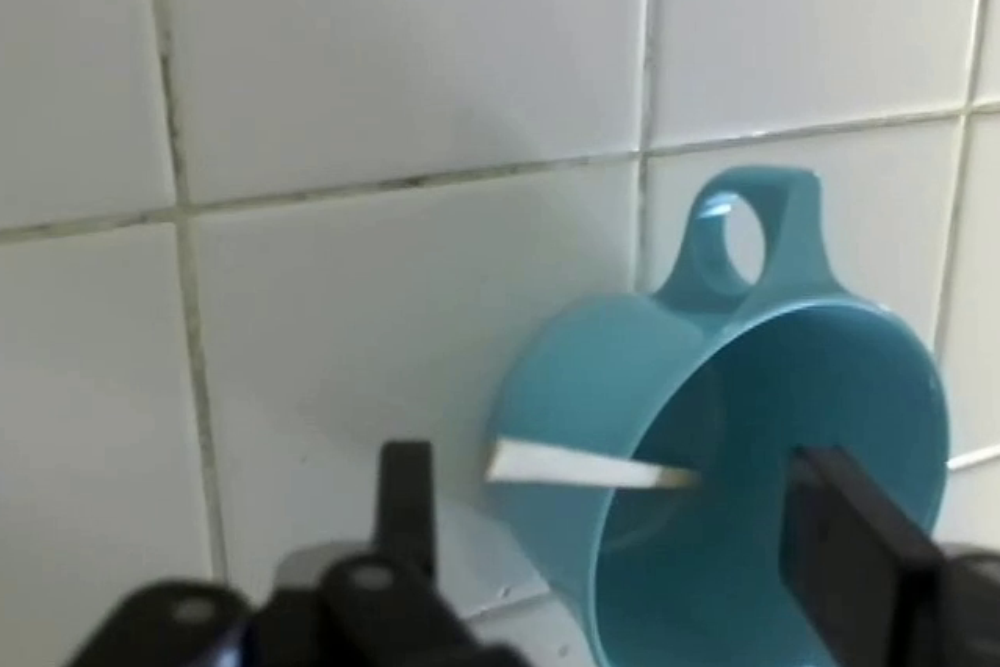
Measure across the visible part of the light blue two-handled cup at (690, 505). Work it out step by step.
True span ~ 9.3 cm
Edge pixels: (555, 594), (930, 349)
Apparent span = sqrt((930 - 555)**2 + (594 - 349)**2) = 448 px
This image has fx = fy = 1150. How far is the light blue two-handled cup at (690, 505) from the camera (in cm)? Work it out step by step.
Depth = focal length * true span / apparent span = 1150 * 9.3 / 448 = 23.9 cm
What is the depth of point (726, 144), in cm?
28.0
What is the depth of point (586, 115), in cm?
25.9
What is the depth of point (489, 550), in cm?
28.4
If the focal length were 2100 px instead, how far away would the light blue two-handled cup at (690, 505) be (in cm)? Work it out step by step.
Depth = focal length * true span / apparent span = 2100 * 9.3 / 448 = 43.6 cm
